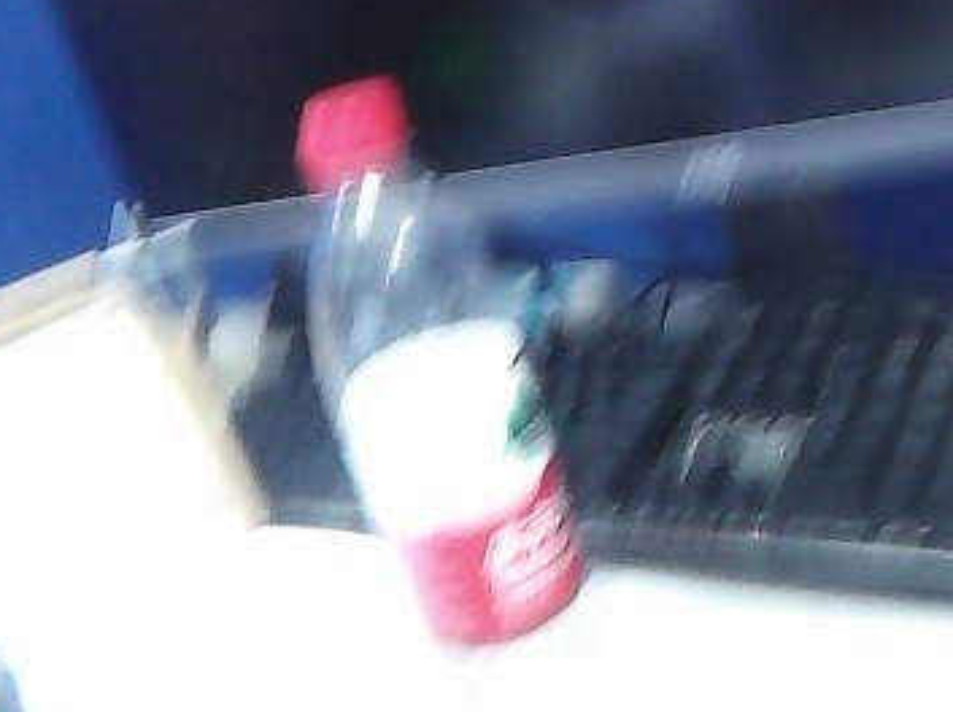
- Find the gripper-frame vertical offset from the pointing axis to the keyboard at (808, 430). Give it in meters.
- Go 0.251 m down.
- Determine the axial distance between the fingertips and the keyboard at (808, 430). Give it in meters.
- Approximately 0.296 m.
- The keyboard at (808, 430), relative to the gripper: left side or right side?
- Right, as far as I can tell.
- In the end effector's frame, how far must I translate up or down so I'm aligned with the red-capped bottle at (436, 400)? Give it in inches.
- Shift 7.2 in down.
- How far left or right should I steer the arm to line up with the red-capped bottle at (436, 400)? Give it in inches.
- Should be 2.0 in left.
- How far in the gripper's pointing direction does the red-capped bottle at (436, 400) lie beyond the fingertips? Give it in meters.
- 0.233 m ahead.
